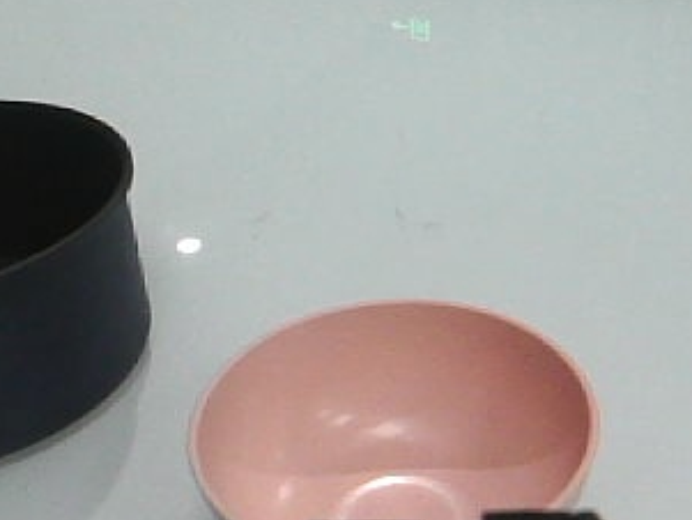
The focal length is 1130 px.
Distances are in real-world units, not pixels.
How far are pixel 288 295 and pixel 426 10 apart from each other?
39.8 centimetres

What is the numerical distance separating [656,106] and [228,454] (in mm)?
433

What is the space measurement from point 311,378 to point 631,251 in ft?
0.71

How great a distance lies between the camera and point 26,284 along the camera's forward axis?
1.365 feet

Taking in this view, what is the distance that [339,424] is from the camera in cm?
42.4

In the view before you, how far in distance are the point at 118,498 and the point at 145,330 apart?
96 millimetres

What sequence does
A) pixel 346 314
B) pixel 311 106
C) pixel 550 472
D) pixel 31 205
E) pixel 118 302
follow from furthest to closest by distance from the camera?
pixel 311 106, pixel 31 205, pixel 118 302, pixel 346 314, pixel 550 472

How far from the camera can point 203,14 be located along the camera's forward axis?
0.88m

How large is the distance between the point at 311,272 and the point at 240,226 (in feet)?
0.20

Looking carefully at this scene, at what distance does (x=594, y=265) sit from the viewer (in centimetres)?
55.3

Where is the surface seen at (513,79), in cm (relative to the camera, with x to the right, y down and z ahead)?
(11.2, -12.0, 75.3)

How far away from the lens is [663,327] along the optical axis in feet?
1.66

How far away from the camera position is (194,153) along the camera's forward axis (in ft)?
2.24

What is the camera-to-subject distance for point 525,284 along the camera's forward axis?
542 millimetres

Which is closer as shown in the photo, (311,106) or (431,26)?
(311,106)

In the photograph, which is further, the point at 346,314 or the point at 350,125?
the point at 350,125

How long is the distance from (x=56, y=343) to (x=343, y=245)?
0.600 feet

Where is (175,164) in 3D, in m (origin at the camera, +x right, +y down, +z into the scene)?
(-0.099, -0.055, 0.672)

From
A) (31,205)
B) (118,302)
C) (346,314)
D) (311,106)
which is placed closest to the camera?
(346,314)

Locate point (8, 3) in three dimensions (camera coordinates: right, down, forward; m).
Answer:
(-0.265, -0.202, 0.925)

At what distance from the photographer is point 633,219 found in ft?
1.94

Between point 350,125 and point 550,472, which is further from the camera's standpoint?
point 350,125

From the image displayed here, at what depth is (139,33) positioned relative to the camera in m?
0.86
